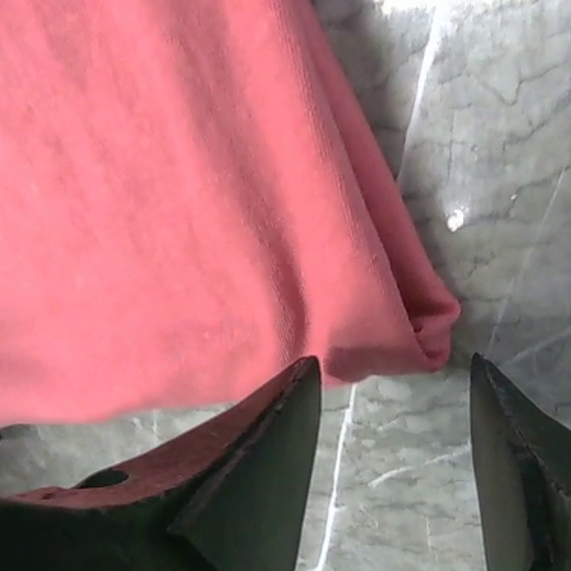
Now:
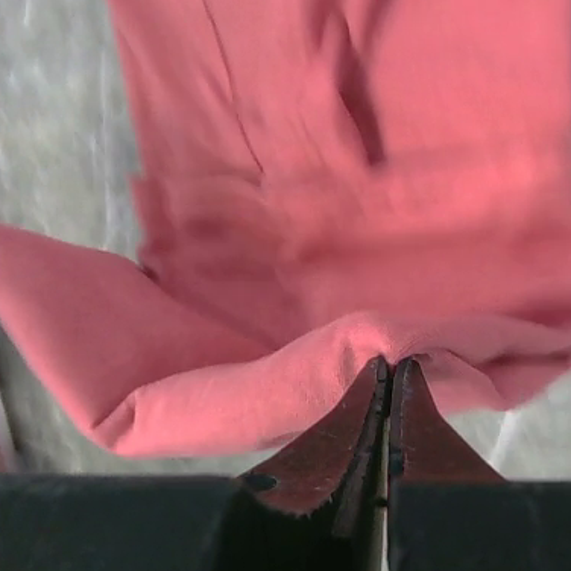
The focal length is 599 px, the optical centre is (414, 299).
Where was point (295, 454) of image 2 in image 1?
on the gripper
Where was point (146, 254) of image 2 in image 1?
out of view
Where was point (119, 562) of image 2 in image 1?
on the gripper
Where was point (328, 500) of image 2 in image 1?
on the gripper
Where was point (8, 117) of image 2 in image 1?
out of view
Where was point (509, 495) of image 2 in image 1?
on the gripper
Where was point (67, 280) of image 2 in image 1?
out of view
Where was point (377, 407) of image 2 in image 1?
on the gripper
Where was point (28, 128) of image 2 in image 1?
out of view
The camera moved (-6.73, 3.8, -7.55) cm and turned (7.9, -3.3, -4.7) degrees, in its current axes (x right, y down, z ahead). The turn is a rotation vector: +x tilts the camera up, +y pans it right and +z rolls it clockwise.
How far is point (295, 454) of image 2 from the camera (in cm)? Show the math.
Same point in image 1: it moves with the camera, so can't triangulate
Depth ≈ 8.7 cm
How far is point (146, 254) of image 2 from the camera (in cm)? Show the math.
Same point in image 1: out of view, so can't triangulate
Depth ≈ 32.6 cm
